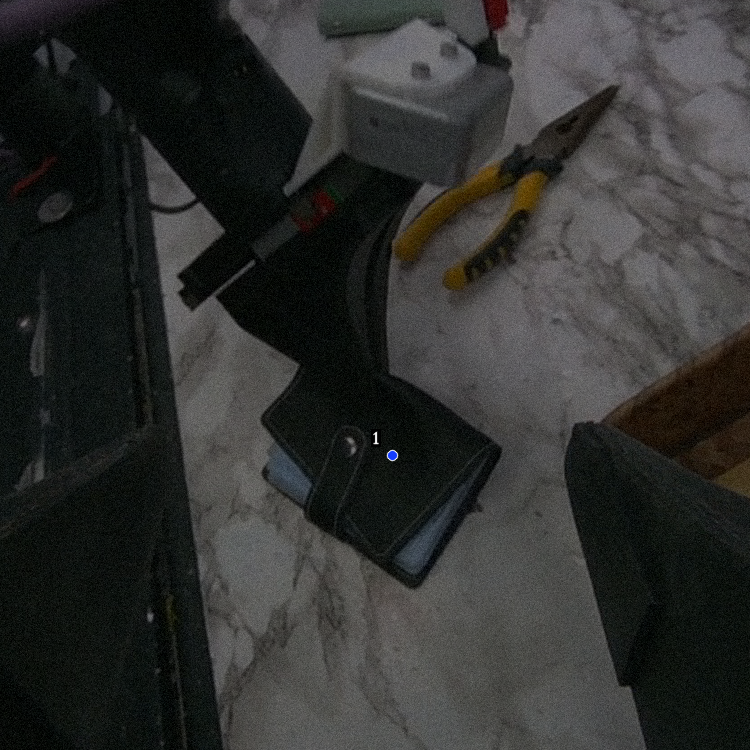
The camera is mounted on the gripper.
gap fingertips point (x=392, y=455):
178 mm.
